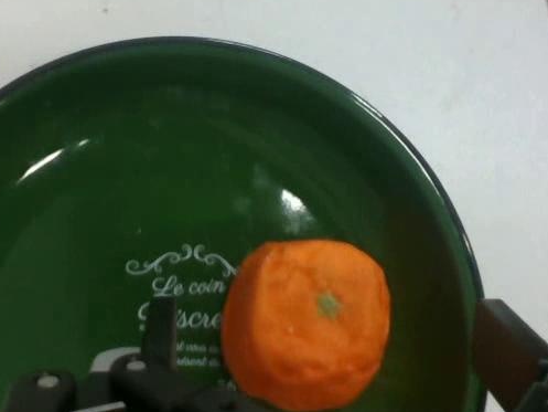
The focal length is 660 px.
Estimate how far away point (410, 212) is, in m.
0.263
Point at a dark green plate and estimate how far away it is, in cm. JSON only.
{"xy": [57, 251], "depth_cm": 27.4}
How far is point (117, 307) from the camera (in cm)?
26.8
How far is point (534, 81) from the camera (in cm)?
31.0
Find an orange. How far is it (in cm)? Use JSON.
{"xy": [305, 323], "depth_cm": 21.9}
